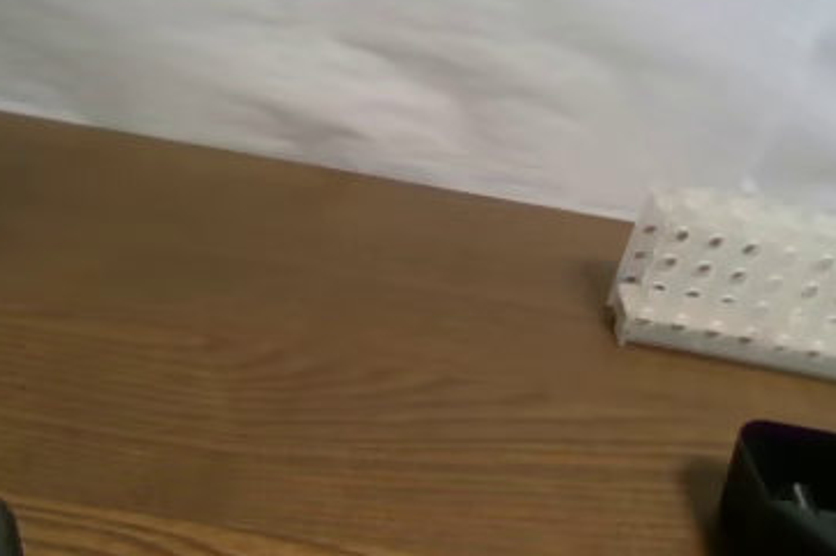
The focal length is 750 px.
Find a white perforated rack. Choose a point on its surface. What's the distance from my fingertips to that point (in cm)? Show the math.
Where the fingertips would meet: pixel (381, 548), depth: about 9.6 cm
White perforated rack: pixel (760, 282), depth: about 46.1 cm
Ahead = object depth - fingertip depth = 46.1 - 9.6 = 36.5 cm
Right of the fingertips: about 23.6 cm
Down from the fingertips: about -2.9 cm
Total distance = sqrt(ahead^2 + right^2 + down^2) = sqrt(36.5^2 + 23.6^2 + (-2.9)^2) = 43.6 cm
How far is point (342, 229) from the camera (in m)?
0.550
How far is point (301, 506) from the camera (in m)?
0.324
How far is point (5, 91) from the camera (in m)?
0.627
